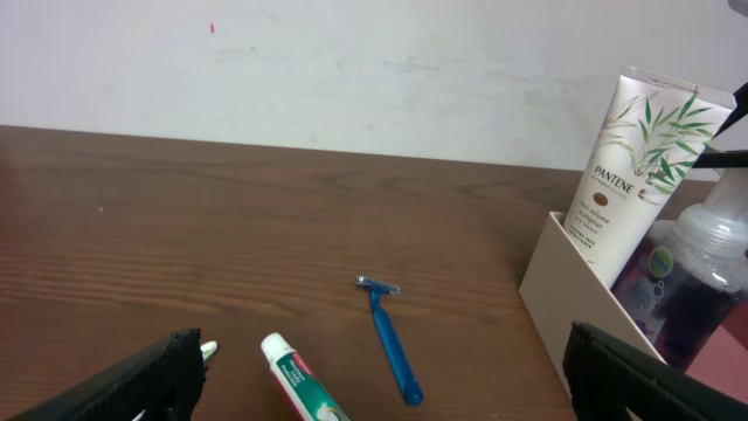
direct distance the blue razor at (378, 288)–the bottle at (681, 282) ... 9.0 in
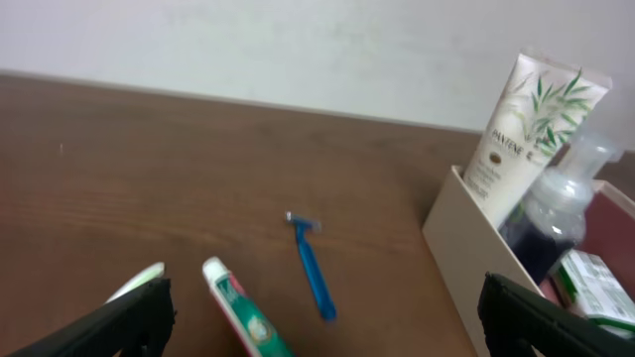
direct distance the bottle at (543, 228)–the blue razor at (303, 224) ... 8.8 in
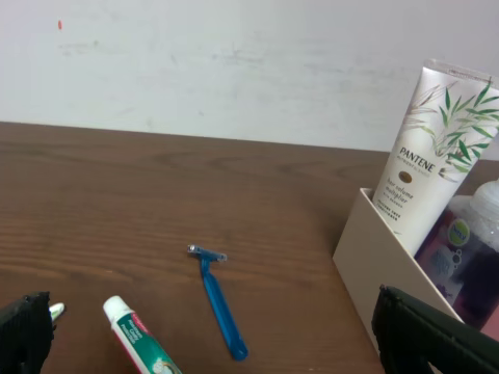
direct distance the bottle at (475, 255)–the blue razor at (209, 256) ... 8.9 in
